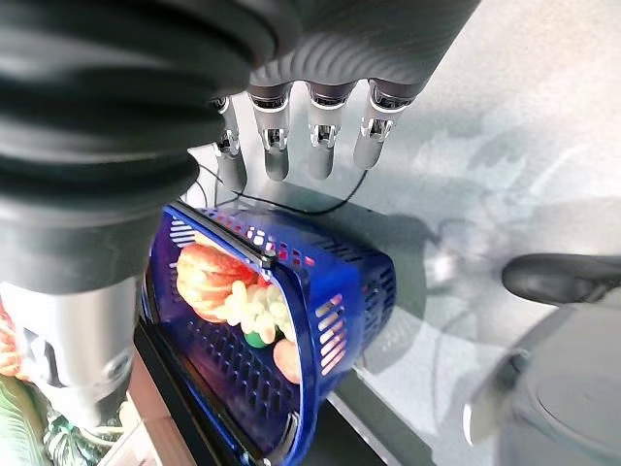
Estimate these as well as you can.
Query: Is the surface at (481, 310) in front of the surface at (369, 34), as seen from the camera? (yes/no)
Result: no
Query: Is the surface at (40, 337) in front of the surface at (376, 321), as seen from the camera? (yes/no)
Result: yes
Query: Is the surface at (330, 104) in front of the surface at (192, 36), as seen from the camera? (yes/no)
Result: no
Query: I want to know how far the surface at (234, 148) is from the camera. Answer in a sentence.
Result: Its depth is about 15.9cm.
